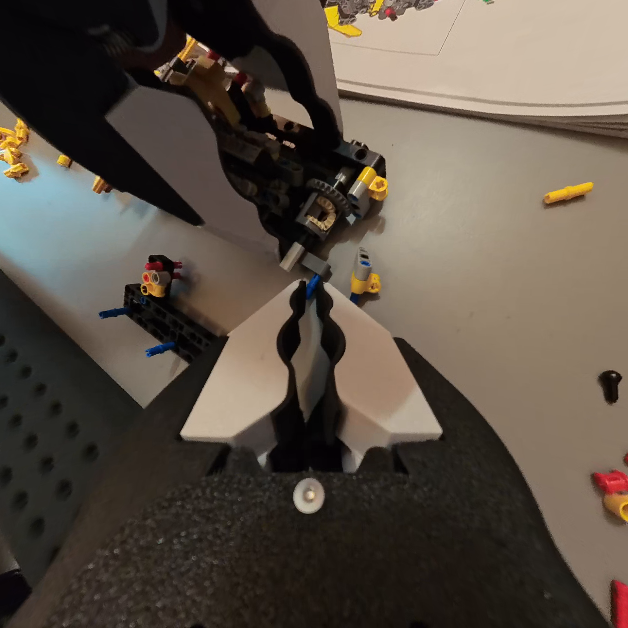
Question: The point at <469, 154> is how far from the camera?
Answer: 14.1 cm

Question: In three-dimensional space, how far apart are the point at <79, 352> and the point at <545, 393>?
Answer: 28.9 cm

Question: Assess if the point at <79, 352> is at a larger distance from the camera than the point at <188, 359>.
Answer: Yes

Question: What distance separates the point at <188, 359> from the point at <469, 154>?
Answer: 19.9 cm

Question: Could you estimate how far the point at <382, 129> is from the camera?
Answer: 15.9 cm

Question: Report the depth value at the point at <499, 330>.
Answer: 12.4 cm

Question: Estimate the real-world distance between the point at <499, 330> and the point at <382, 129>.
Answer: 13.2 cm

